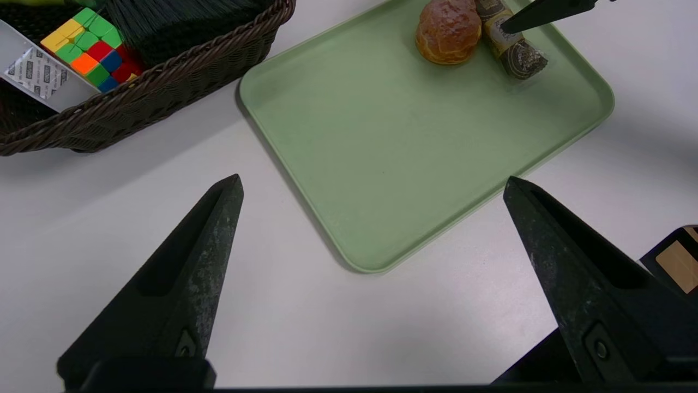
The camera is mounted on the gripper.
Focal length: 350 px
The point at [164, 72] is 10 cm above the work surface.
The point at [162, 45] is 7 cm above the work surface.
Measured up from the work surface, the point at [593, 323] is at 28 cm.
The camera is 36 cm above the work surface.
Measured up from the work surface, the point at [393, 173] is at 0 cm.
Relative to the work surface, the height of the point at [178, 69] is 10 cm.
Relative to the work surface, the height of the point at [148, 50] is 7 cm.
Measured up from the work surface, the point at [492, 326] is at 0 cm.
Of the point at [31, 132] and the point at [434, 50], the point at [31, 132] is higher.
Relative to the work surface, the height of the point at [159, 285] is 28 cm.
